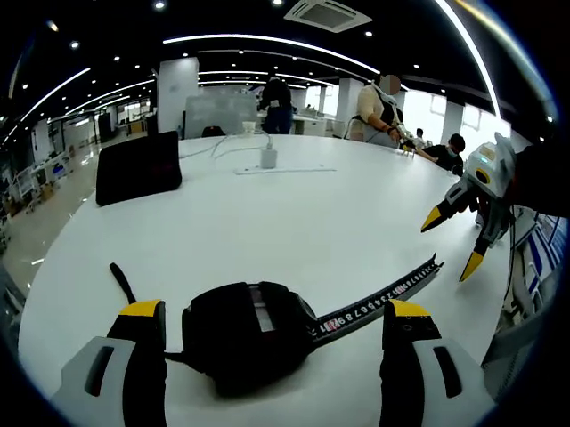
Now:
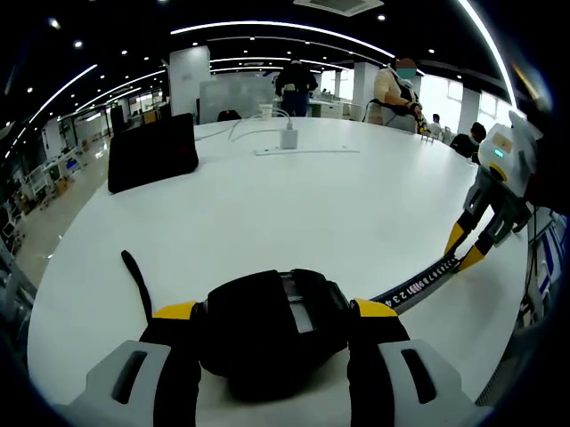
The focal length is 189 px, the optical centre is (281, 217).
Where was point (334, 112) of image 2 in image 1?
[317, 128]
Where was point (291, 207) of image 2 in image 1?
[268, 226]
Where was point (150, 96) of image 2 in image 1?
[137, 105]
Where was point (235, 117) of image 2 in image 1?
[219, 134]
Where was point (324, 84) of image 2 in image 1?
[309, 99]
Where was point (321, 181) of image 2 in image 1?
[298, 200]
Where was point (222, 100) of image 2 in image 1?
[207, 113]
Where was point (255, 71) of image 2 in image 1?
[241, 85]
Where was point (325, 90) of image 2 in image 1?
[309, 105]
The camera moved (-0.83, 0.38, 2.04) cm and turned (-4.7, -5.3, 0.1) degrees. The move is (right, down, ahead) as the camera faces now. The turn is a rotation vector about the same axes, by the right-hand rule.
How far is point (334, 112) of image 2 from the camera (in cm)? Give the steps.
In image 1: (317, 128)
Lens distortion: too large to triangulate
Depth: about 303.5 cm
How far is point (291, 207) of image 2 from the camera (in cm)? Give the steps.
In image 1: (268, 226)
Lens distortion: small
Without the rotation = (268, 226) rotated by (4.7, 5.3, -0.1) degrees = (286, 210)
Parallax in x = 286 - 291 = -5 px, too small to triangulate
Depth: about 27.3 cm
